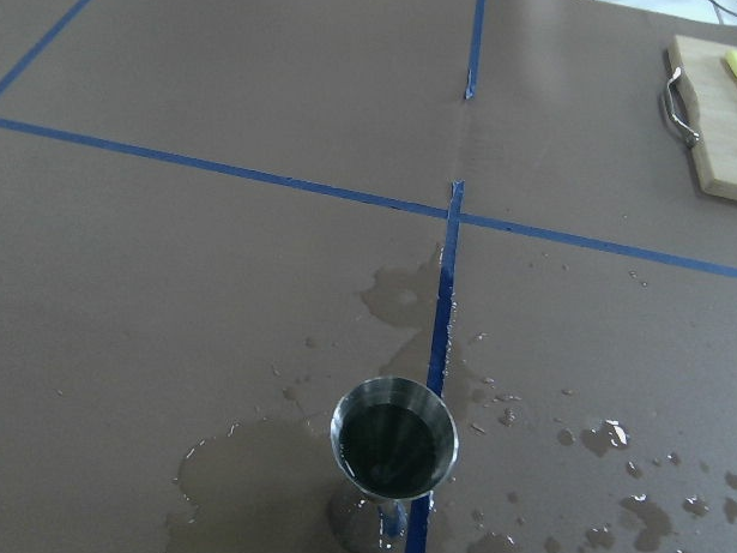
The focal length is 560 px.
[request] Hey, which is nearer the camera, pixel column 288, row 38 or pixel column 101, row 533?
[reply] It's pixel column 101, row 533.
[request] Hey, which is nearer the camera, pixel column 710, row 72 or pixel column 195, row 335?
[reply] It's pixel column 195, row 335.
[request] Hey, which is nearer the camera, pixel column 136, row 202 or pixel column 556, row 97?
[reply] It's pixel column 136, row 202.
